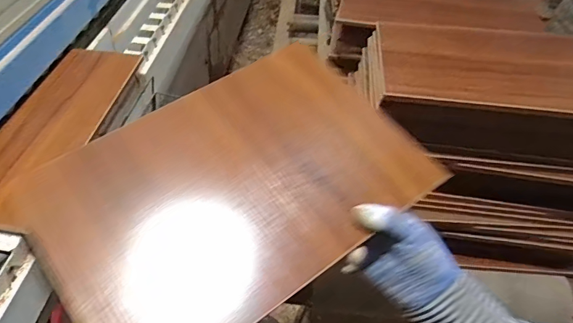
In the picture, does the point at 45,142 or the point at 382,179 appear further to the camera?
the point at 45,142

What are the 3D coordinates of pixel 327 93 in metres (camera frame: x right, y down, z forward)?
(0.044, -0.075, 0.484)

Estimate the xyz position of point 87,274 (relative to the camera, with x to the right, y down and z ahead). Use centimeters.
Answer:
(-16.8, 9.6, 33.8)

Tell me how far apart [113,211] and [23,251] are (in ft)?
0.475

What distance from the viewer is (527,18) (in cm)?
95.1

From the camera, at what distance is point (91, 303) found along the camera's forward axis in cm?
32.7

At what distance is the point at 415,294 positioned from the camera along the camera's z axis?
40.7 centimetres

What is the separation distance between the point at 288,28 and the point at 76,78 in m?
0.968

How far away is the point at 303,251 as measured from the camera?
1.266ft

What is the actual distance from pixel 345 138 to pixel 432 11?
0.730m

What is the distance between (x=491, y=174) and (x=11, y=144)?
25.86 inches

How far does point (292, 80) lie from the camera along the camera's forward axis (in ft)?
1.614

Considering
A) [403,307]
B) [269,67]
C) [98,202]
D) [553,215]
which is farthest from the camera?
[553,215]

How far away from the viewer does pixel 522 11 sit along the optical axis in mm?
947

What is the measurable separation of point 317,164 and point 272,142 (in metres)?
0.052

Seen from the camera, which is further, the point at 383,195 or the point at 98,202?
the point at 383,195

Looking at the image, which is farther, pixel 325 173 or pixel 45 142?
pixel 45 142

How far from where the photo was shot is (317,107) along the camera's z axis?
473 mm

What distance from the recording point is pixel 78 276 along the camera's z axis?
337mm

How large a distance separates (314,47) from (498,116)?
0.824 m

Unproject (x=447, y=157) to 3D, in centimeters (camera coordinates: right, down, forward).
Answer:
(22.5, -0.5, 63.2)

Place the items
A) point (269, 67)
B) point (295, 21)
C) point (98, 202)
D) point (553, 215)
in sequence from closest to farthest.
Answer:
1. point (98, 202)
2. point (269, 67)
3. point (553, 215)
4. point (295, 21)

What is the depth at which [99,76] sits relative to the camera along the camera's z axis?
632 mm
